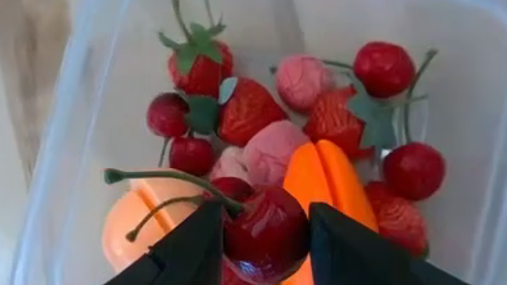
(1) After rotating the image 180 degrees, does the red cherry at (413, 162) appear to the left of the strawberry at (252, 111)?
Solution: Yes
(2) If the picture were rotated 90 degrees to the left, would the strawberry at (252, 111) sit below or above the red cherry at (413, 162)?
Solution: Below
